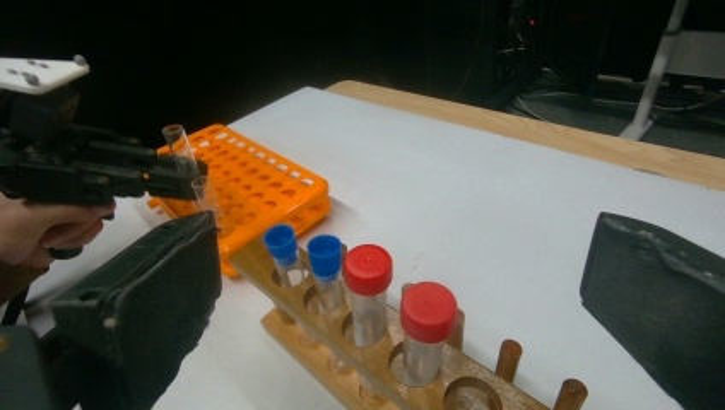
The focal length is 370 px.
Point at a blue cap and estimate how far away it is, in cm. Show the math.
Pixel: (325, 245)
Edge pixels: (324, 234), (324, 279)
Apparent size = 279 - 234 = 45 px
True size ~ 2.1 cm
Depth = focal length * true size / apparent size = 370 * 2.1 / 45 = 17.3 cm
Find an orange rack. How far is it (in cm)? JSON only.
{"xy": [271, 192], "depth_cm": 36.2}
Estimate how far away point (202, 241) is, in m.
0.078
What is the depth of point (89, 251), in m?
0.402
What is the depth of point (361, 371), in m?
0.174
